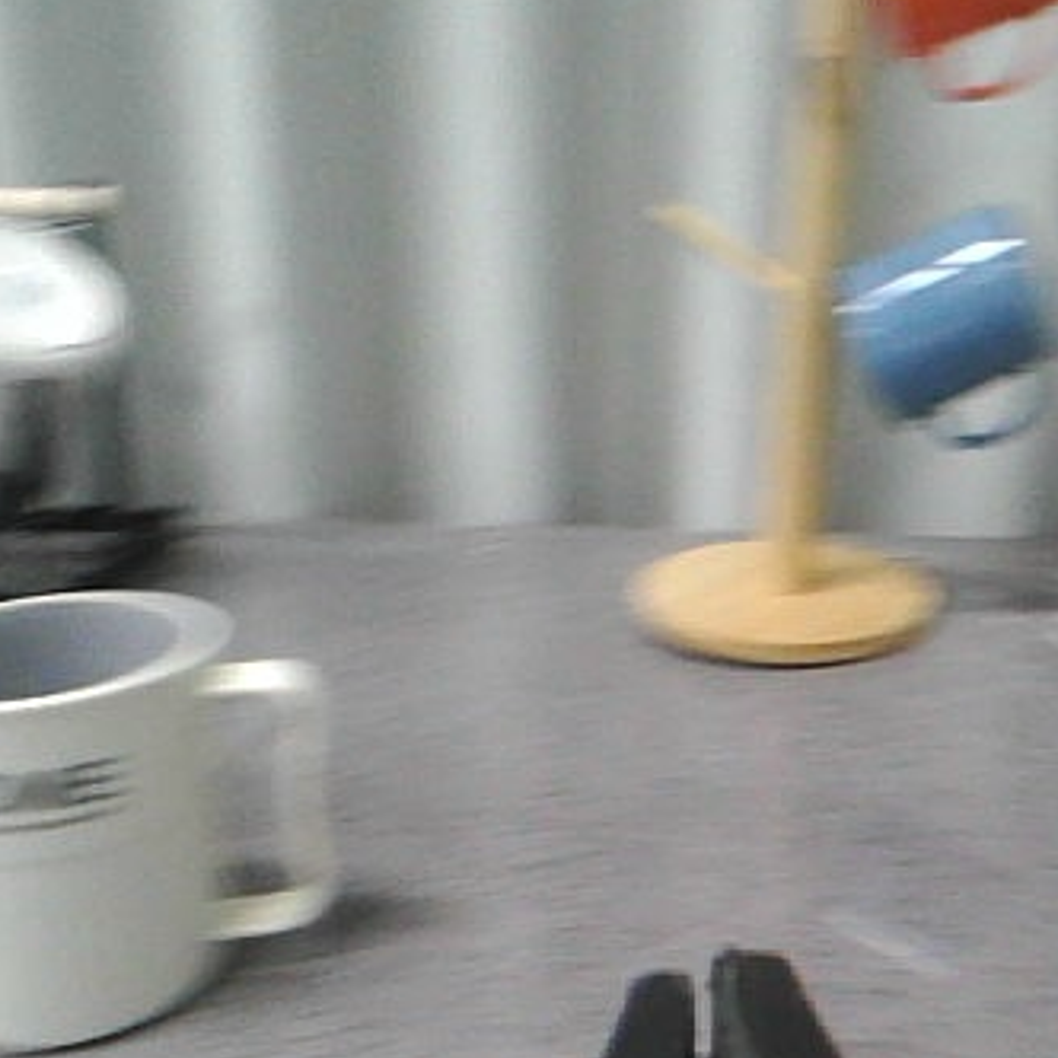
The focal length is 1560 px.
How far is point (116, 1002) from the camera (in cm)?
39.2
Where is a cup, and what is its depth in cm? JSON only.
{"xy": [36, 740], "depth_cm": 35.6}
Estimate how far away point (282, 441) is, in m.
0.83
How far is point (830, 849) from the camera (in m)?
0.48
